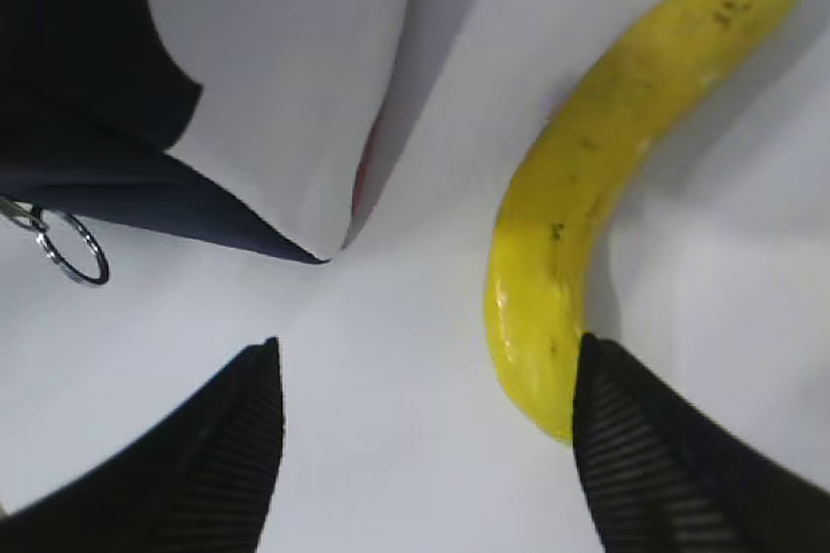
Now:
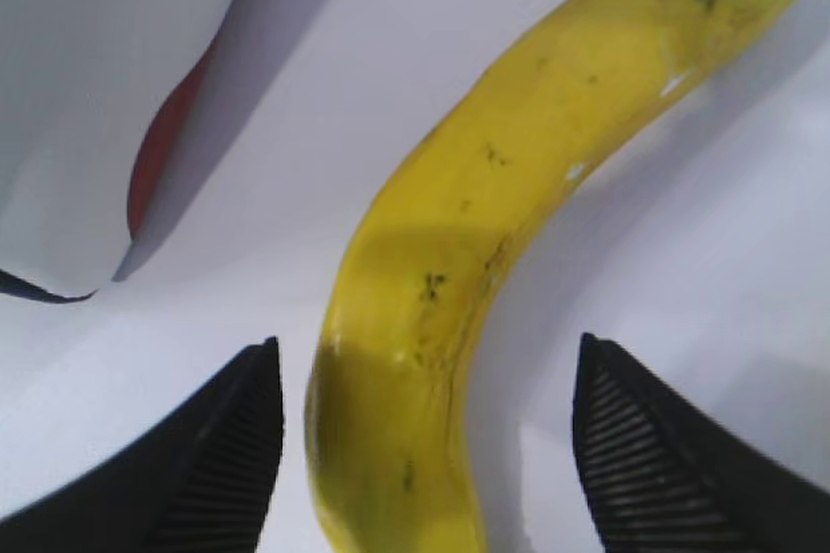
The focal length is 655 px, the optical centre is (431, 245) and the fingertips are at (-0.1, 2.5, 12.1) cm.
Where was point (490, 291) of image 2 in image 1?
[593, 229]
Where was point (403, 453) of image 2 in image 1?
[548, 333]
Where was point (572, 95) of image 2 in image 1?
[635, 98]
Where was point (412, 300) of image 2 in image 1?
[545, 240]
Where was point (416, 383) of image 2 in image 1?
[552, 290]
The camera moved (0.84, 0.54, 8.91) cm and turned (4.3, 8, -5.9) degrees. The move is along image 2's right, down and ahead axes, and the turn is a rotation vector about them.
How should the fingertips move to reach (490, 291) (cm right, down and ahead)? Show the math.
Match in image 1: (593, 229)
Lens distortion: small
Without the rotation = (593, 229) rotated by (-4.3, -8, 5.9) degrees = (497, 290)
Shift in x = 497 - 490 = 7 px, too small to triangulate
Depth: about 13.9 cm
Right of the camera = (x - centre x) * depth / focal length = (490 - 431) * 13.9 / 655 = 1.3 cm
Down from the camera = (y - centre y) * depth / focal length = (291 - 245) * 13.9 / 655 = 1.0 cm
From the fingertips = (right, down, depth) - fingertips = (1.3, 1.0, 13.9) - (-0.1, 2.5, 12.1) = (1.4, -1.5, 1.8) cm
Would the fingertips close on that exact spot? no
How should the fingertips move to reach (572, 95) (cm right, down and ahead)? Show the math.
Match in image 1: (635, 98)
Lens distortion: small
Without the rotation = (635, 98) rotated by (-4.3, -8, 5.9) degrees = (547, 169)
Shift in y = 169 - 95 = 74 px
Pixels from centre = 169 - 245 = -76 px
Depth = (focal length * move down - pixels from centre * move ahead) / shift = (655 * 0.54 - (-76) * 8.91) / 74 = (353.7 - (-677.16)) / 74 = 1030.86 / 74 = 13.9 cm
Right of the camera = (x - centre x) * depth / focal length = (572 - 431) * 13.9 / 655 = 3.0 cm
Down from the camera = (y - centre y) * depth / focal length = (95 - 245) * 13.9 / 655 = -3.2 cm
From the fingertips = (right, down, depth) - fingertips = (3.0, -3.2, 13.9) - (-0.1, 2.5, 12.1) = (3.1, -5.7, 1.8) cm
Would the fingertips close on that exact spot? no
